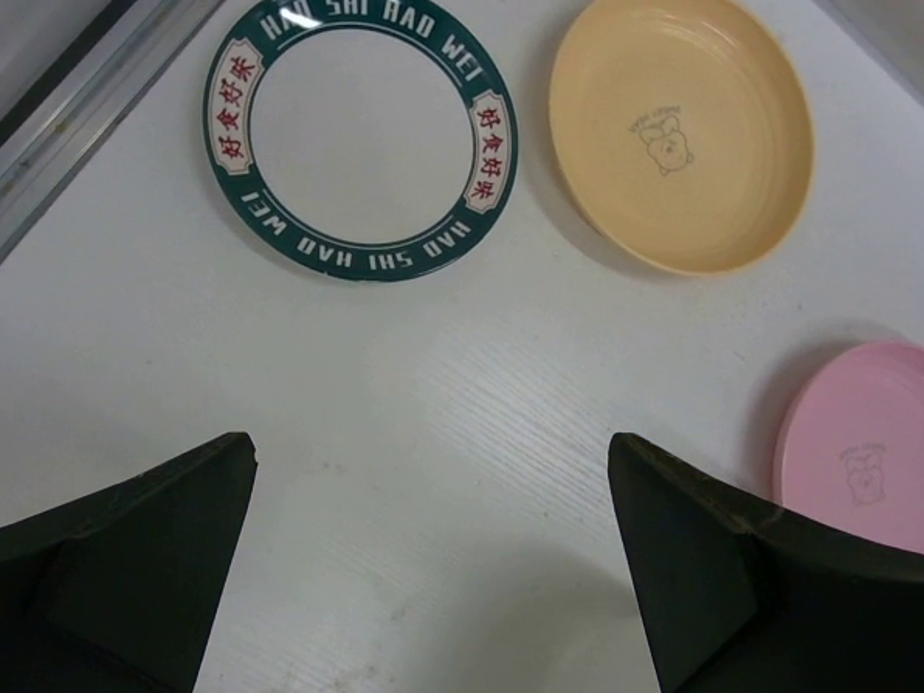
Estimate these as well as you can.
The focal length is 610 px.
### Relative to the metal strip, does the gripper go toward or away from it when sliding slightly right in the camera's view?
1: toward 2: away from
2

### Placing a thin print of this photo face up on a lightbox and looking down, which side would the yellow-orange plate at x=679, y=132 appear on: left or right?
1: left 2: right
2

### Splitting the photo into two halves along a vertical line through the gripper, is the metal strip missing from the left or right part?
1: left 2: right
2

